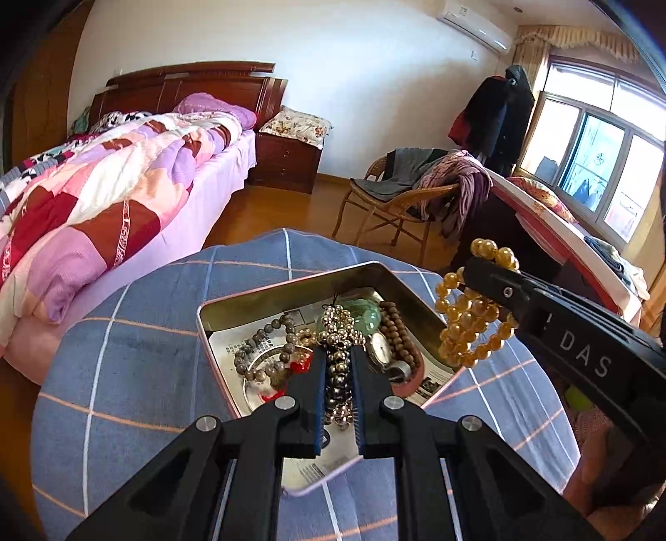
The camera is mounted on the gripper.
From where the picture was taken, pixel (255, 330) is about 22.1 centimetres away.
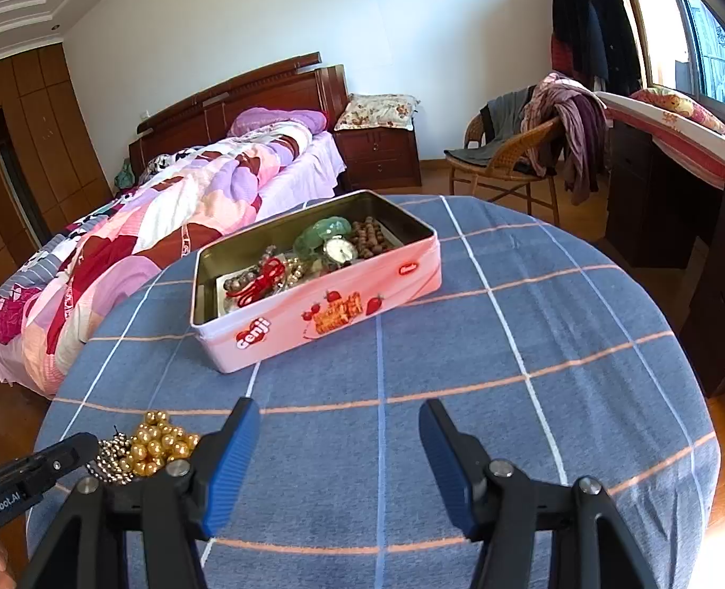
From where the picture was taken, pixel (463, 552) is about 10.6 centimetres away.
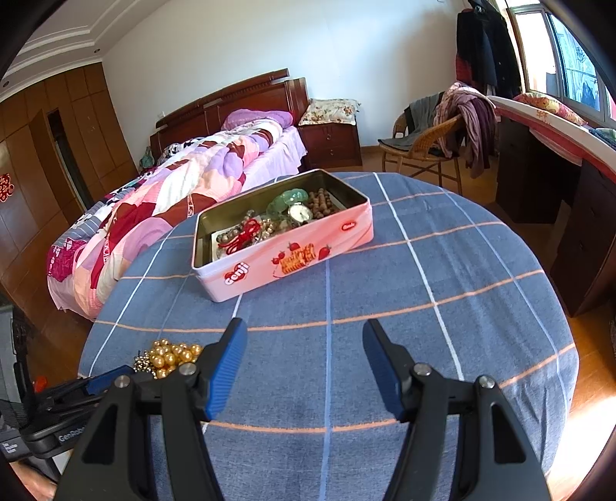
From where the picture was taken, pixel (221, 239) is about 29.6 centimetres away.
